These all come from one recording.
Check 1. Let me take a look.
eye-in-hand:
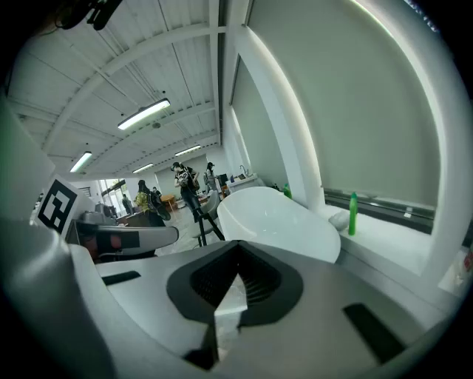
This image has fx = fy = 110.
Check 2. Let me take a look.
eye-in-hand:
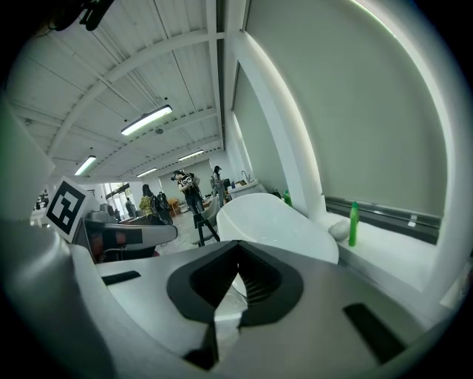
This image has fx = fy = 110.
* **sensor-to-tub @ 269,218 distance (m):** 1.200
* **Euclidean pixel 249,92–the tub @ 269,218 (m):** 1.677
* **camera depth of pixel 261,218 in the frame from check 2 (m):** 1.259
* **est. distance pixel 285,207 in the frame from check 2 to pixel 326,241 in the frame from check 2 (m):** 0.471
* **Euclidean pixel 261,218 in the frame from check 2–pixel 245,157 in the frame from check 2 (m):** 1.482
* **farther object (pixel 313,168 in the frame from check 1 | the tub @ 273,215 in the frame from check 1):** tub @ 273,215 in the frame from check 1
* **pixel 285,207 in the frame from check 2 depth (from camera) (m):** 0.899
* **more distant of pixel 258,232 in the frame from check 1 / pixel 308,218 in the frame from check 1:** pixel 258,232 in the frame from check 1
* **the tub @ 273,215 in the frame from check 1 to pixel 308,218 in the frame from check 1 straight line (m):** 0.547
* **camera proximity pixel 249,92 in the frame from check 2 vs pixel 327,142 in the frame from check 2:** pixel 327,142 in the frame from check 2
